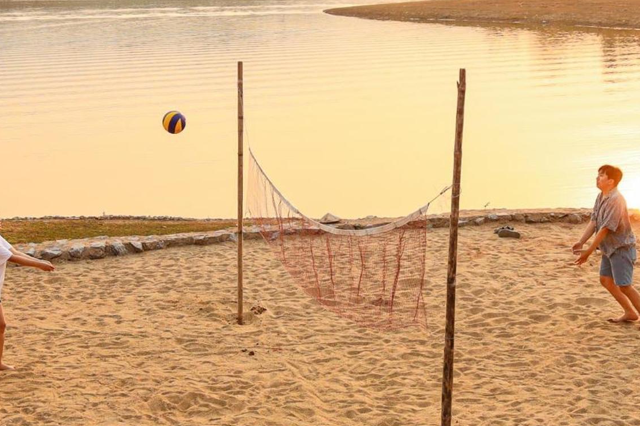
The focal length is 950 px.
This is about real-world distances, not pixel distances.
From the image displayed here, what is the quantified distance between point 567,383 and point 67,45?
4112cm

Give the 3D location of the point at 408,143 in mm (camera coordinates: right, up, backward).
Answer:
(2041, 1616, -21767)

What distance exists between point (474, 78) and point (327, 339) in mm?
23815

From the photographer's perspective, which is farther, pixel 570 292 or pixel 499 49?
pixel 499 49

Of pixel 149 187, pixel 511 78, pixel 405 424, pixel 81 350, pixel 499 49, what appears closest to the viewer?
pixel 405 424

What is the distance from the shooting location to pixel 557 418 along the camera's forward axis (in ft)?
23.9

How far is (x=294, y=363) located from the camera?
8.43 meters

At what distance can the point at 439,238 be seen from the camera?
12766 mm

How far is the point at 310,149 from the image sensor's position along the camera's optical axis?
21.2m

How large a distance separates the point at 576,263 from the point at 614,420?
3.70 meters

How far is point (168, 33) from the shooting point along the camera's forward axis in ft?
166

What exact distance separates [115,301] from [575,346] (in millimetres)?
4739

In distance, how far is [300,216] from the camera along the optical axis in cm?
1340

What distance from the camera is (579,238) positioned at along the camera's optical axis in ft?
40.9

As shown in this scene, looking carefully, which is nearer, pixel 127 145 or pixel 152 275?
pixel 152 275

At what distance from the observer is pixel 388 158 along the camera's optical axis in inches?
793

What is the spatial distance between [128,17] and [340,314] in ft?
186

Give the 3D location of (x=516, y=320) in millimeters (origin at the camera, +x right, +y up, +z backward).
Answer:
(1931, -1056, -9396)

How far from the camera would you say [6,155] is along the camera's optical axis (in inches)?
837

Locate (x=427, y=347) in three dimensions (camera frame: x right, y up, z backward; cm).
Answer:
(99, -124, -885)

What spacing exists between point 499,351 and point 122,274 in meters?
4.70

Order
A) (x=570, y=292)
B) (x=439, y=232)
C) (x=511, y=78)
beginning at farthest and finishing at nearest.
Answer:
(x=511, y=78), (x=439, y=232), (x=570, y=292)

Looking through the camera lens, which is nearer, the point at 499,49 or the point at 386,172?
the point at 386,172
